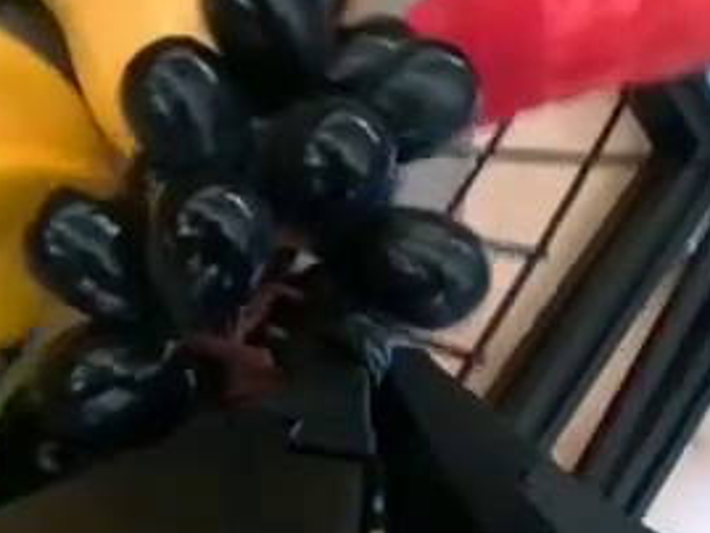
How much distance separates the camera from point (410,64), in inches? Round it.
5 in
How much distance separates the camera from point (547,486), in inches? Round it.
3 in
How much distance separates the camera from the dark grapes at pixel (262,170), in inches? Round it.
4 in
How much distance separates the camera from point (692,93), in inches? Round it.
13 in
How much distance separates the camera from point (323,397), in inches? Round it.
3 in
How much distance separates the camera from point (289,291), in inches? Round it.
4 in
